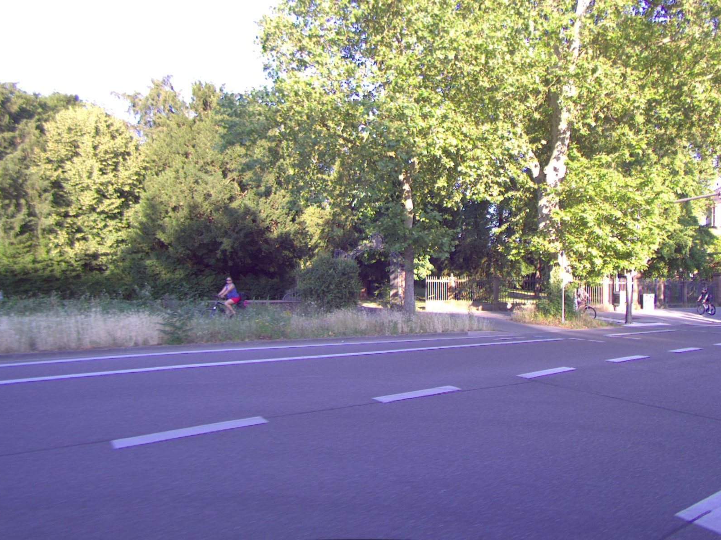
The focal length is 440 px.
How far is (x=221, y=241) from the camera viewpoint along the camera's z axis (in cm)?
2702

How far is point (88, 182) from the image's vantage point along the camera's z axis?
27813 millimetres

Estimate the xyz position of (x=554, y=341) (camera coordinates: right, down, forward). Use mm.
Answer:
(5262, 1868, 11993)

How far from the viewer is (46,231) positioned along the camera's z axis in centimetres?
2556

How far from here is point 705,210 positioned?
2720 inches

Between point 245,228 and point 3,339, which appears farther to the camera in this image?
point 245,228

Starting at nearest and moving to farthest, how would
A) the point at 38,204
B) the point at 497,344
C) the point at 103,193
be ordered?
the point at 497,344, the point at 38,204, the point at 103,193

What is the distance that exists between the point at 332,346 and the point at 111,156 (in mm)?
26566

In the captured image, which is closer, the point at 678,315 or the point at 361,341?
the point at 361,341

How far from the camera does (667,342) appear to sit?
11.8 metres

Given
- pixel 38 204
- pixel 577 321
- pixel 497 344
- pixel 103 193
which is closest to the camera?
pixel 497 344

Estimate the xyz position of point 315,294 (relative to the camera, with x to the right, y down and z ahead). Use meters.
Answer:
(-2.52, 1.31, 24.58)

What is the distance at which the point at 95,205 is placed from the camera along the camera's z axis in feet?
91.7

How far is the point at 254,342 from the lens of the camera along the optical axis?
10922 millimetres

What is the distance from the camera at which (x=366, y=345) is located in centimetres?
1080

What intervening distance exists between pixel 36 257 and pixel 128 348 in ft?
63.6

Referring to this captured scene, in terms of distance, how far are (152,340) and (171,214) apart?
18.4m

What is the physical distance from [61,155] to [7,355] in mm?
25654

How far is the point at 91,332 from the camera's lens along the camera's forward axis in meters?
9.53

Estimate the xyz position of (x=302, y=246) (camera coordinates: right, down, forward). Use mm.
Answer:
(-4078, -1599, 31410)

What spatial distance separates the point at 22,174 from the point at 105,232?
5191mm

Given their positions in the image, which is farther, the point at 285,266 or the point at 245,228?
the point at 285,266

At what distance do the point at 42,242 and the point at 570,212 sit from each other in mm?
27167
